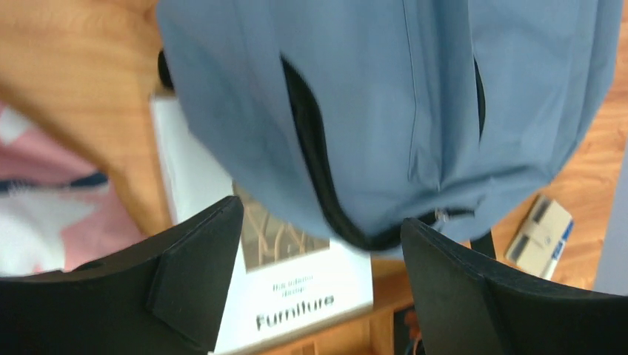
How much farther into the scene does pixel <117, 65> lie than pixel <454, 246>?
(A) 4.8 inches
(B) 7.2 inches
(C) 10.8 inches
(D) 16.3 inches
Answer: A
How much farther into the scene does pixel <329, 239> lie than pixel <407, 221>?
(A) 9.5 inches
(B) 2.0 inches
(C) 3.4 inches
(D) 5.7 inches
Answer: D
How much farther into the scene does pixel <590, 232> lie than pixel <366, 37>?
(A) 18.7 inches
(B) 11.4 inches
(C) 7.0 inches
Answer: B
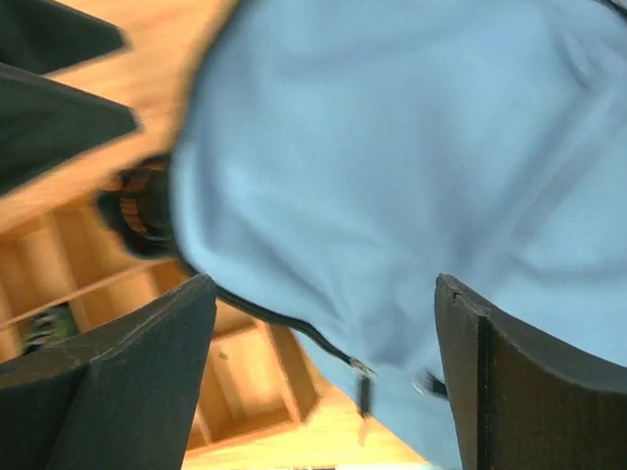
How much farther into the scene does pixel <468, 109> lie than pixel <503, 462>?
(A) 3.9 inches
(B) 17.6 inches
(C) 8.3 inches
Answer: C
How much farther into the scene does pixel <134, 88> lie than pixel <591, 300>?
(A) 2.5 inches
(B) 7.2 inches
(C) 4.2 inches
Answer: B
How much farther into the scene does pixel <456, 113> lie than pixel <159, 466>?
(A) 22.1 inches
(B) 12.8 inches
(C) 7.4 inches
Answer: C
